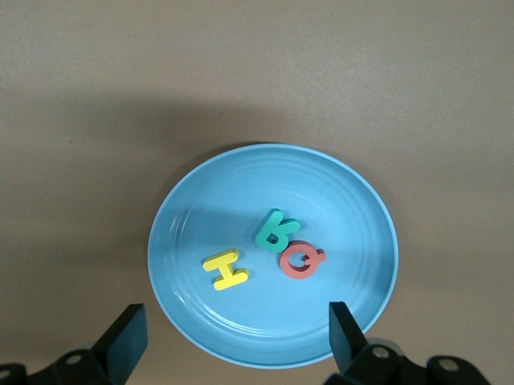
depth reading for the round ridged sky-blue plate ... 25.9 cm
the round ridged sky-blue plate_width ... 19.4 cm
